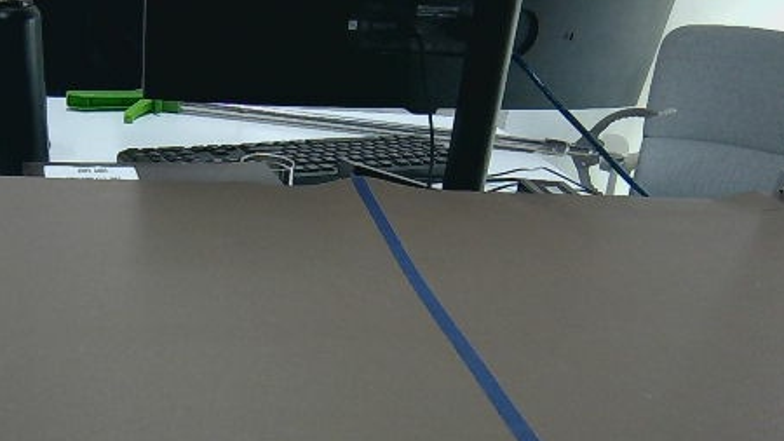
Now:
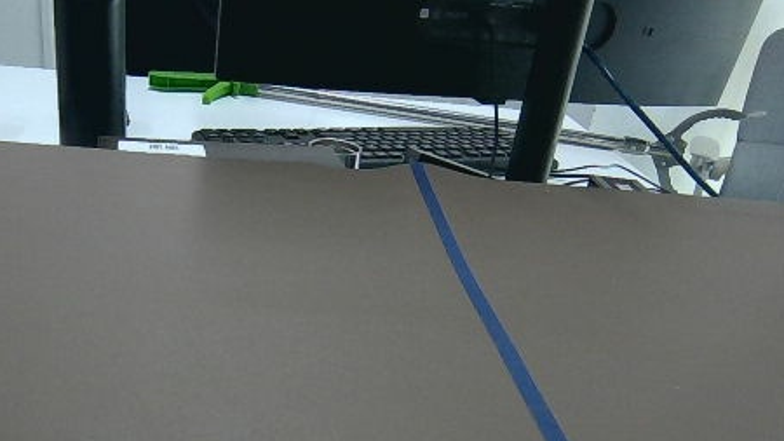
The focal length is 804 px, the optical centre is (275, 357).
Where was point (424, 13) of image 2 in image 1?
[352, 24]
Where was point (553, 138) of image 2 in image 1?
[488, 145]
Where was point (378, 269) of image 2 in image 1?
[336, 290]
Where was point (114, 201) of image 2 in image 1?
[50, 232]
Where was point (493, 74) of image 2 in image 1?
[424, 83]
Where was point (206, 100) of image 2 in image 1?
[128, 118]
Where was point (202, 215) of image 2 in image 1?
[146, 242]
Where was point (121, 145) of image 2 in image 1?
[47, 171]
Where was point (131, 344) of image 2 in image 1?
[88, 389]
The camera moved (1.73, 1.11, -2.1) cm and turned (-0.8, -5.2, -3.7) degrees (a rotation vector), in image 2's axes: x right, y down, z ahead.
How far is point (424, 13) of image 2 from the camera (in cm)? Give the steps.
Match in image 1: (352, 24)
Lens distortion: small
Corrected for the turn = (352, 24) rotated by (0.8, 5.2, 3.7) degrees = (449, 14)
Shift in x = 449 - 424 = 25 px
Pixels from centre = 449 - 275 = 174 px
Depth = (focal length * move right - pixels from centre * move ahead) / shift = (804 * 1.73 - 174 * (-2.1)) / 25 = (1390.92 - (-365.4)) / 25 = 1756.32 / 25 = 70.3 cm
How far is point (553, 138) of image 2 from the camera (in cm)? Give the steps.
Match in image 1: (488, 145)
Lens distortion: small
Corrected for the turn = (488, 145) rotated by (0.8, 5.2, 3.7) degrees = (583, 144)
Shift in x = 583 - 553 = 30 px
Pixels from centre = 583 - 275 = 308 px
Depth = (focal length * move right - pixels from centre * move ahead) / shift = (804 * 1.73 - 308 * (-2.1)) / 30 = (1390.92 - (-646.8)) / 30 = 2037.72 / 30 = 67.9 cm
